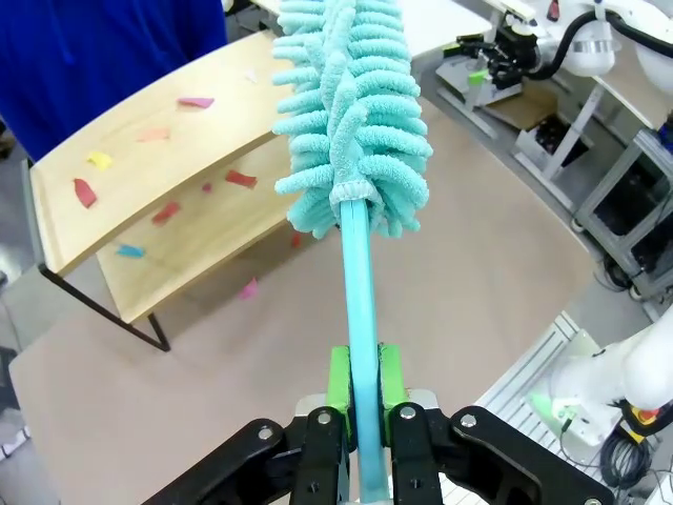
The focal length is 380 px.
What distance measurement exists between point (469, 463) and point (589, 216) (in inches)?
82.34

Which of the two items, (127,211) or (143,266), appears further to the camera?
(143,266)

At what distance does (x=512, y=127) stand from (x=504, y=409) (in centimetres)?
204.0

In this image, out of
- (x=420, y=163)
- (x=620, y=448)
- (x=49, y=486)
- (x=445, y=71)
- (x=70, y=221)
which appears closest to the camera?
(x=420, y=163)

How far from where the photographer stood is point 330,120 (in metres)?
0.13

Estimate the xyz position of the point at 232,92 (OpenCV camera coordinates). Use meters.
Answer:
(-0.131, -0.206, 0.430)

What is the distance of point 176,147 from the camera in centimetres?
39.2

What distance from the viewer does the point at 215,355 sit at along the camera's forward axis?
0.63 metres

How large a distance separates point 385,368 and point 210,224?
0.48 m

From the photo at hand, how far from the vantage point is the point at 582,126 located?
1556 mm

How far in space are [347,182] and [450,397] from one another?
570 millimetres

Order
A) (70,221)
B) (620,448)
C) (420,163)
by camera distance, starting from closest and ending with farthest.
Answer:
1. (420,163)
2. (70,221)
3. (620,448)

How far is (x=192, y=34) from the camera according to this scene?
0.61m

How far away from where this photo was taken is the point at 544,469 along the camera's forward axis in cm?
7.4

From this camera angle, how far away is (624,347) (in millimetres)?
514

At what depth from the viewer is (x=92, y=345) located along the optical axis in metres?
0.63

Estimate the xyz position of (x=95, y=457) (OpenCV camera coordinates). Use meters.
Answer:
(-0.449, 0.366, 0.534)

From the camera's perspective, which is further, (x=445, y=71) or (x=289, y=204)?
(x=445, y=71)

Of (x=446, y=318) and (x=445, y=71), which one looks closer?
(x=446, y=318)

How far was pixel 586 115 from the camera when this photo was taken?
1473 mm

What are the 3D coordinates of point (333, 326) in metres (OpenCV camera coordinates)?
(-0.008, 0.118, 0.655)

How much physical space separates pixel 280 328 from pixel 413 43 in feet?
3.09

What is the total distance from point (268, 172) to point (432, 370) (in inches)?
16.92
